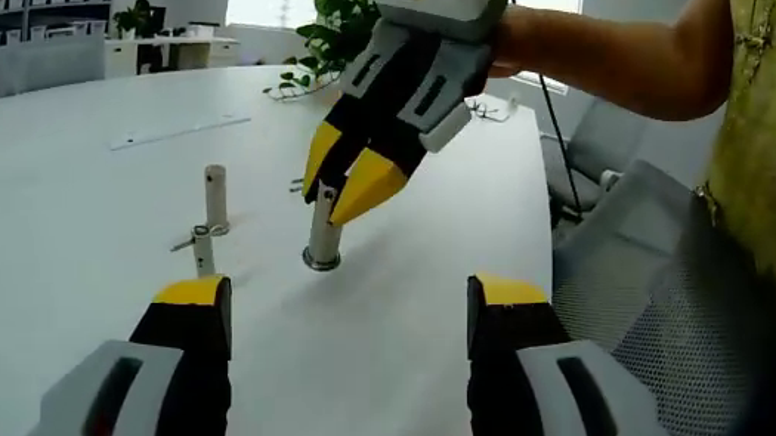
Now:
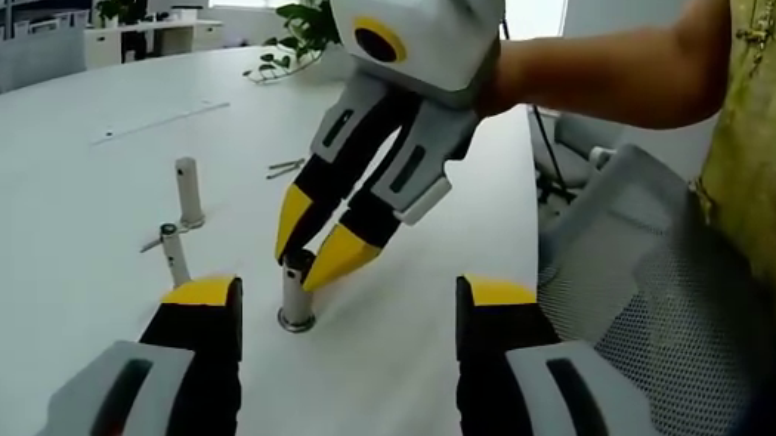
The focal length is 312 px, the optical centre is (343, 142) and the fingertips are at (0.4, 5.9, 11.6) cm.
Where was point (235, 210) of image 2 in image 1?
[261, 220]
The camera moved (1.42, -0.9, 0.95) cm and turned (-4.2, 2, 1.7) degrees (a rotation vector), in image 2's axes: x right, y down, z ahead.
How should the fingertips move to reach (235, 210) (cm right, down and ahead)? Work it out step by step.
Match in image 1: (261, 220)
Lens distortion: too large to triangulate
Estimated depth ≈ 29.6 cm
Right of the camera ≈ -10.9 cm
Down from the camera ≈ 6.8 cm
Offset = (right, down, depth) - fingertips = (-10.9, 6.8, 29.6) - (0.4, 5.9, 11.6) = (-11.3, 0.9, 18.0) cm
Between the fingers? no
